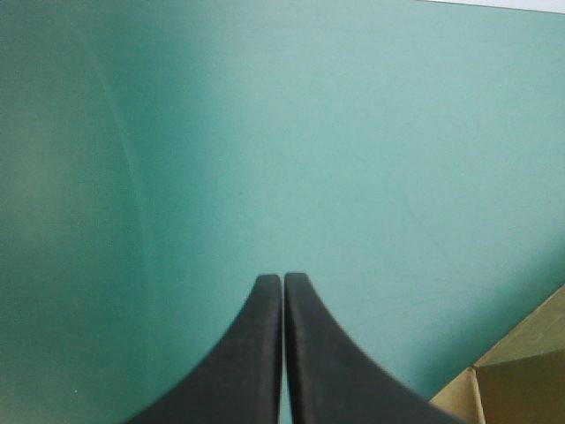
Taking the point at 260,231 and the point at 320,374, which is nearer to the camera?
the point at 320,374

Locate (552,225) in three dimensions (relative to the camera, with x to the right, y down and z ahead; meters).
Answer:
(0.216, 0.028, 0.348)

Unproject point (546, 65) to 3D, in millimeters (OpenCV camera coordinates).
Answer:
(255, -119, 420)

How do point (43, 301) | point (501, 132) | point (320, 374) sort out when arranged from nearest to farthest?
point (320, 374), point (43, 301), point (501, 132)

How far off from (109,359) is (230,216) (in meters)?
0.116

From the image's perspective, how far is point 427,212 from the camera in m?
0.338

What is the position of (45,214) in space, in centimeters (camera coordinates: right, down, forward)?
(-15.4, 1.6, 29.1)

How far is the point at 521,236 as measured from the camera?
34.1cm

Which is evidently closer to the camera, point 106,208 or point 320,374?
point 320,374

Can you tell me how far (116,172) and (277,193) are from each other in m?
0.116

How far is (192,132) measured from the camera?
333 millimetres

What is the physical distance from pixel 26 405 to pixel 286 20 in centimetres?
34.6

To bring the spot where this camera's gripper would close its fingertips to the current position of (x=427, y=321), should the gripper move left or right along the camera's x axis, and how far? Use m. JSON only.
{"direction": "right", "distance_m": 0.101}

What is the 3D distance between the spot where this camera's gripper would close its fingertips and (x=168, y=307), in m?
0.179

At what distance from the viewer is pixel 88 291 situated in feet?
0.903

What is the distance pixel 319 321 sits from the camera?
89mm

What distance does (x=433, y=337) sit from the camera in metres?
0.298

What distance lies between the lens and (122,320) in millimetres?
271

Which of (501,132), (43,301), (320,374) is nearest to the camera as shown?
(320,374)

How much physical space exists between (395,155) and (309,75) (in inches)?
3.94

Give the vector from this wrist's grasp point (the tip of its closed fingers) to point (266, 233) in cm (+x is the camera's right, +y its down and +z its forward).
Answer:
(-1.1, -0.1, 18.9)

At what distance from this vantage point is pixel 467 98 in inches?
15.37

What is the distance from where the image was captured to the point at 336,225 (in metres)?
0.321

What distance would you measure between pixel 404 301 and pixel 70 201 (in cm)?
23.9

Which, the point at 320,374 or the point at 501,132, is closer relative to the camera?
the point at 320,374

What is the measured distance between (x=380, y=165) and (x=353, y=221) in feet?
0.181

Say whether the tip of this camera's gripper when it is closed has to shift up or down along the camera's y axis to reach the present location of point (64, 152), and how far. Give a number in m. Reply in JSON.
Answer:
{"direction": "up", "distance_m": 0.058}
